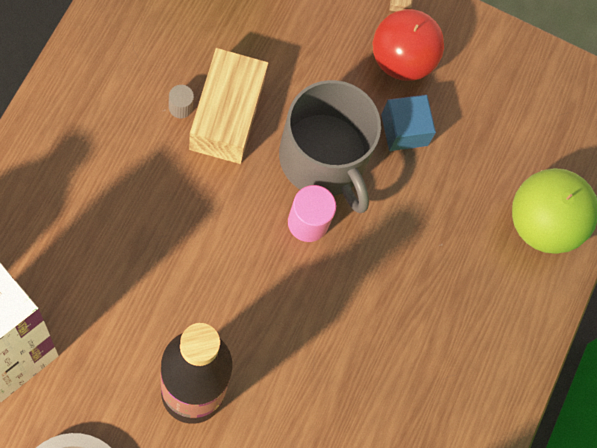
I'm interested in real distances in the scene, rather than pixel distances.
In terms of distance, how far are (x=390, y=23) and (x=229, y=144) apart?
0.207m

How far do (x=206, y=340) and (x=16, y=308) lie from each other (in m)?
0.155

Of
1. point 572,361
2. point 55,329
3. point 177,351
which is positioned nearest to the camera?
point 177,351

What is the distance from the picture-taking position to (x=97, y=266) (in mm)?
1170

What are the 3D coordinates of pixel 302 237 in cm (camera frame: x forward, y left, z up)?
(118.8, -0.4, -1.3)

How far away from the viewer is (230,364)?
1012mm

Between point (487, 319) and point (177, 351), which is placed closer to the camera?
point (177, 351)

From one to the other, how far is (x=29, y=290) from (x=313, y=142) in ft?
1.045

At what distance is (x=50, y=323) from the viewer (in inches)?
45.22

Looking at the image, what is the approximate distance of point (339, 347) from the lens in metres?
1.172

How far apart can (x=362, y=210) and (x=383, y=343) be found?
0.132 metres

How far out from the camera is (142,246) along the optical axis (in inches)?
46.50

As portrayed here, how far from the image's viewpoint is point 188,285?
3.853 feet

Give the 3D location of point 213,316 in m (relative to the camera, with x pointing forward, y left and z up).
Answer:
(1.168, 0.082, -0.090)

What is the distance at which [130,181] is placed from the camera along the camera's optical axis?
120.0 centimetres

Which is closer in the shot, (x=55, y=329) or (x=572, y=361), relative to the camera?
(x=55, y=329)

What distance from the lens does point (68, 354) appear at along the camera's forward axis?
3.746 ft
